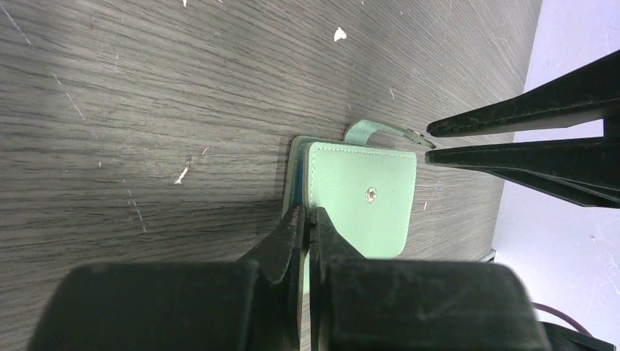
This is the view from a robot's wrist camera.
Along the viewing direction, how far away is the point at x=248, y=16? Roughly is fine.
~5 in
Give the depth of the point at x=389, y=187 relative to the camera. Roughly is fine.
~7 in
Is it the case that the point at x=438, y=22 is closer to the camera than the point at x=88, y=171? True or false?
False
